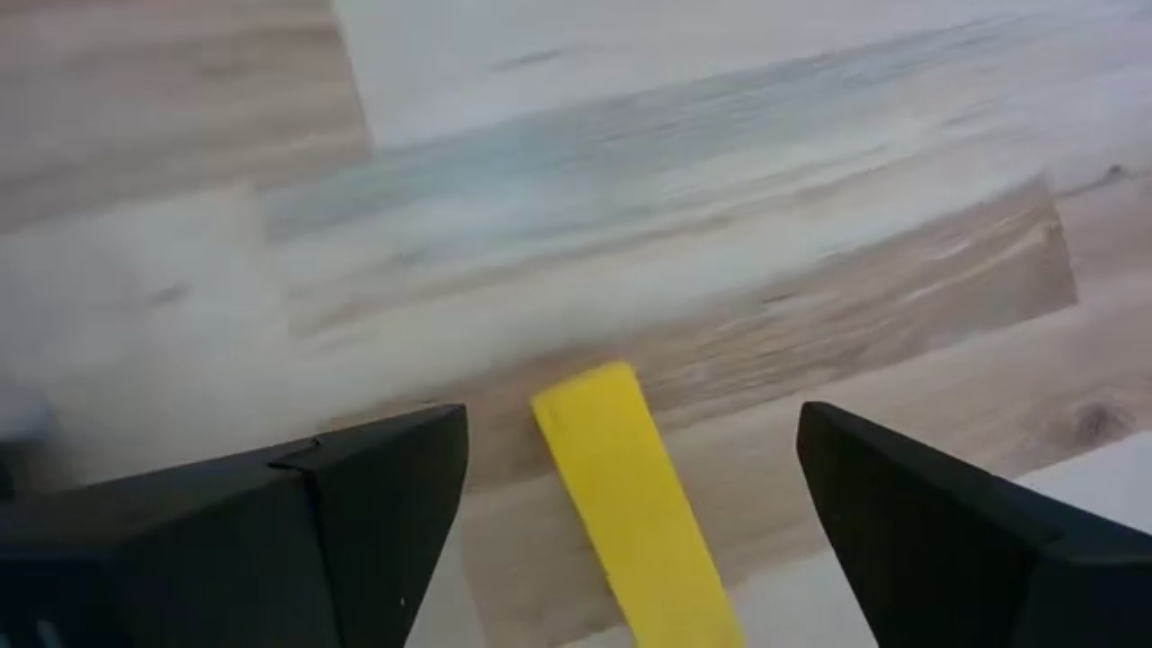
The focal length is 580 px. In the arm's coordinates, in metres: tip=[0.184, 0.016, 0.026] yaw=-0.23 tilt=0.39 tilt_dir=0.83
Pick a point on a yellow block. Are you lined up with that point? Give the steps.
Yellow block: at (594, 416)
Where the gripper would land: (600, 408)
Offset right in the image ~ -0.002 m
Offset up in the image ~ -0.001 m
Image right, in the arm's axes = (cos(yaw), sin(yaw)) = (cos(-0.23), sin(-0.23)) = (0.974, -0.228)
Image up, in the arm's axes = (-sin(yaw), cos(yaw)) = (0.228, 0.974)
Move = offset right * image right + offset up * image up = -0.002 * (0.974, -0.228) + (-0.001) * (0.228, 0.974) = (-0.002, -0.001) m
Target = tip + move = (0.184, 0.016) + (-0.002, -0.001) = (0.182, 0.015) m
Distance to move = sqrt((-0.002)**2 + (-0.001)**2) = 0.002 m
Lined up (within 0.02 m)? 0.002 < 0.02, so yes
